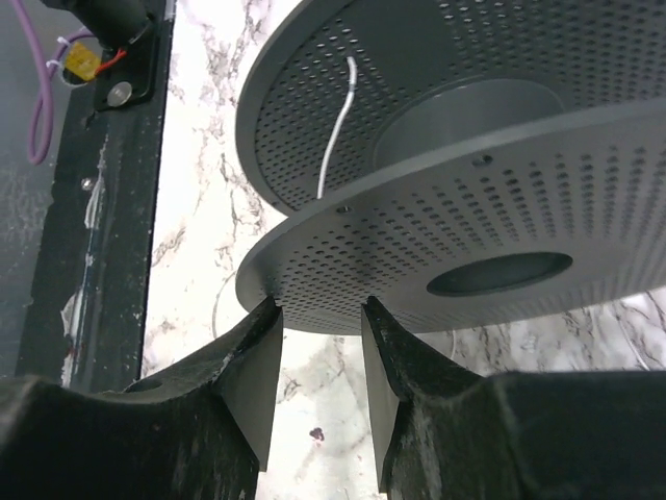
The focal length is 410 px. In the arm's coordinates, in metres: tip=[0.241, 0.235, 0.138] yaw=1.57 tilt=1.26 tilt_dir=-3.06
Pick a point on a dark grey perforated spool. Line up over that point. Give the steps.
Dark grey perforated spool: pixel (567, 184)
Going straight down, the gripper lands at: (320, 306)
Gap right in the picture ≈ 0.073 m
Gap up in the picture ≈ 0.008 m
Picture right, in the arm's axes = (cos(yaw), sin(yaw)) = (cos(1.57), sin(1.57)) = (0.001, 1.000)
Picture up, in the arm's axes = (-sin(yaw), cos(yaw)) = (-1.000, 0.001)
Move = gap right × picture right + gap up × picture up = 0.073 × (0.001, 1.000) + 0.008 × (-1.000, 0.001) = (-0.008, 0.073) m
New position = tip + move = (0.241, 0.235) + (-0.008, 0.073) = (0.233, 0.308) m
Distance to move = √((-0.008)² + 0.073²) = 0.073 m
Lined up before the move (within 0.02 m)? 0.073 ≥ 0.02, so no
